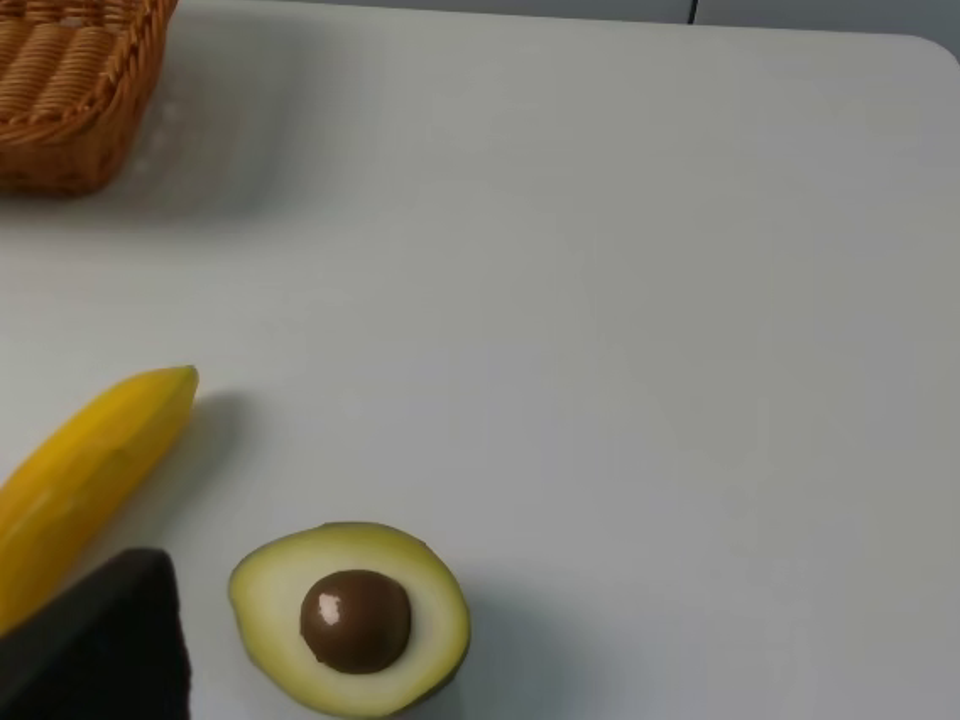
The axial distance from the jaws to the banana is 236 millimetres.
